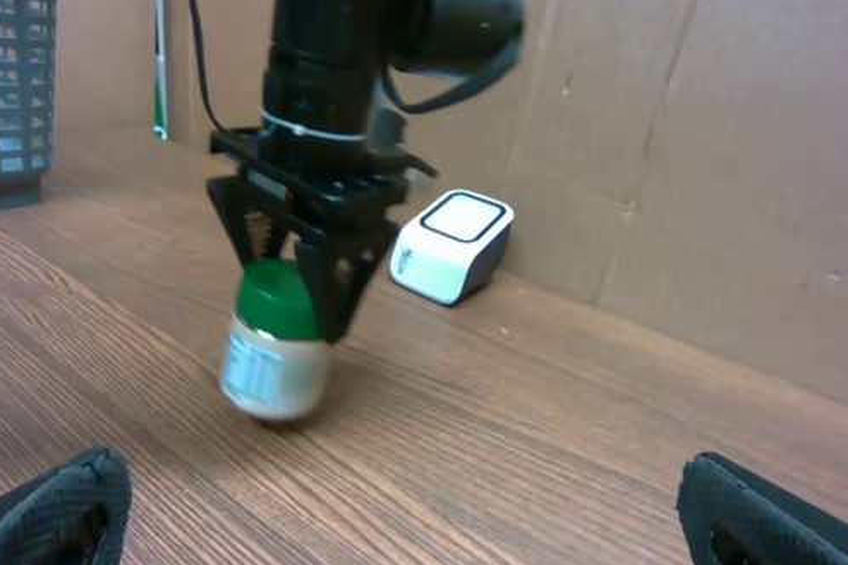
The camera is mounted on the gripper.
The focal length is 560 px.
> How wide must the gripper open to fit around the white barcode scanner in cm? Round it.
11 cm
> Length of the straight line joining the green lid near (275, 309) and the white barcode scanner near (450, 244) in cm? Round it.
28 cm
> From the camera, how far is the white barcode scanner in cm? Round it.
57 cm
